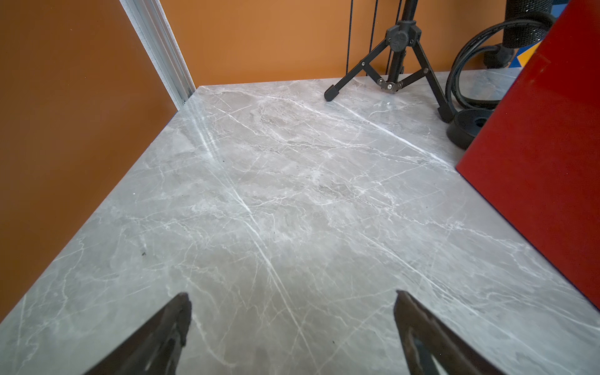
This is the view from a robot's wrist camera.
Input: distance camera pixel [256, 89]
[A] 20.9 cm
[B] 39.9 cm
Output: [B] 39.9 cm
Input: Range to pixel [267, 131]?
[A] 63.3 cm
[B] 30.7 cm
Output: [B] 30.7 cm
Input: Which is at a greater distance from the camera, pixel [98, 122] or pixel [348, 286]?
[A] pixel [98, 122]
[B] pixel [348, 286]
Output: [A] pixel [98, 122]
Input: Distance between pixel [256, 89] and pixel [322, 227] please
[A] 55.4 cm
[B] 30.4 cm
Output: [B] 30.4 cm
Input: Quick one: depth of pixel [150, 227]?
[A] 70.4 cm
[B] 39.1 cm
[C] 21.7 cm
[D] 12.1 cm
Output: [C] 21.7 cm
